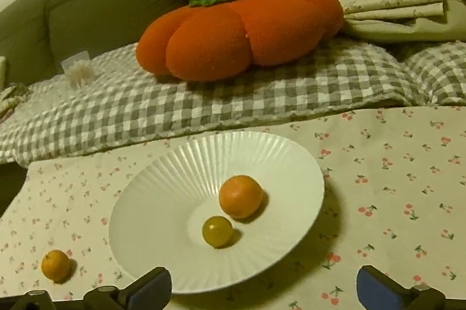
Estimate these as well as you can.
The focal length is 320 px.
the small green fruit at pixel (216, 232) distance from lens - 27.8 centimetres
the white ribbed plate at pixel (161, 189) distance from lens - 34.2 centimetres
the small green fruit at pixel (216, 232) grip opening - 2.8 centimetres
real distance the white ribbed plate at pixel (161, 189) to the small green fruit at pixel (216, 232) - 10.4 centimetres
